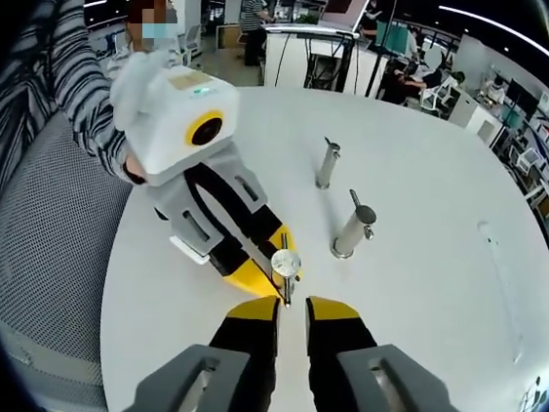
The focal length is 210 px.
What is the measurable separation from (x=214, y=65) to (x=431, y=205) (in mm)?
3801

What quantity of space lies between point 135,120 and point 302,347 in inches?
8.24

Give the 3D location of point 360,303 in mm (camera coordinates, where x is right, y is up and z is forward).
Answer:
(83, -95, 173)

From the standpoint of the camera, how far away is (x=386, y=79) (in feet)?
5.61

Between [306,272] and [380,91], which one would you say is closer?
[306,272]

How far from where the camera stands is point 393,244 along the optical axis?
21.4 centimetres

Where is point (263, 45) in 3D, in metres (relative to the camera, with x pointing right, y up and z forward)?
(-0.199, 2.574, 2.579)

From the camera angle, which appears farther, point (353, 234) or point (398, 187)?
point (398, 187)

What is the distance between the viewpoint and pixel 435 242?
0.22 meters

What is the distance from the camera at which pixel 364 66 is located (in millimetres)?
1498

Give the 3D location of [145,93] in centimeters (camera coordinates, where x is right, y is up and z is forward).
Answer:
(-7.3, 6.3, 8.6)

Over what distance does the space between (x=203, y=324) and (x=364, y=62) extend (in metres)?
2.15

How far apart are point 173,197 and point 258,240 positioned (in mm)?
73

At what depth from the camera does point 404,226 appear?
23.0cm

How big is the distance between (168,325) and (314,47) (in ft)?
7.00

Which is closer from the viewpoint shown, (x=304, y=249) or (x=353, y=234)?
(x=353, y=234)

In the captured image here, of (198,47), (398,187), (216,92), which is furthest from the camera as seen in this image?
(198,47)

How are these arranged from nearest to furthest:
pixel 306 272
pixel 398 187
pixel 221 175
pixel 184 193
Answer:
pixel 184 193 → pixel 221 175 → pixel 306 272 → pixel 398 187

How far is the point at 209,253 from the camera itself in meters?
0.14

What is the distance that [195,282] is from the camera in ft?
0.58

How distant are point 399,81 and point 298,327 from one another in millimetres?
2441

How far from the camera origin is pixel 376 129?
1.242 ft

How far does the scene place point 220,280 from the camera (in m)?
0.18
